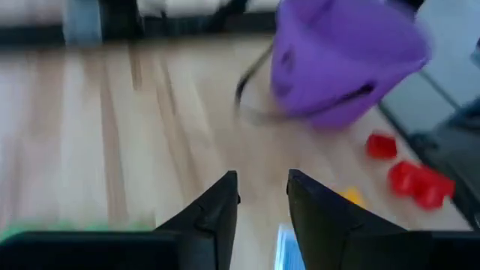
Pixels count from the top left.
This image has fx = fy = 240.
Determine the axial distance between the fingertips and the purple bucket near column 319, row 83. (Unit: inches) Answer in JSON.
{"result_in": 7.5}
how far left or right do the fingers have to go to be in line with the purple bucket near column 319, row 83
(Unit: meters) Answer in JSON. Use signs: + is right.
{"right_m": 0.078}
